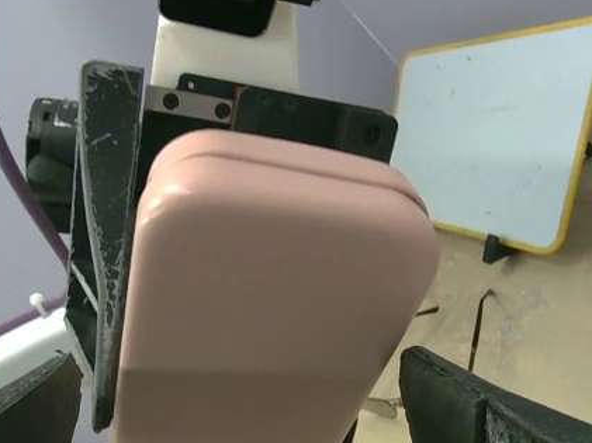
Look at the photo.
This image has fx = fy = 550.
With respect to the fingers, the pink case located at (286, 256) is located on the right.
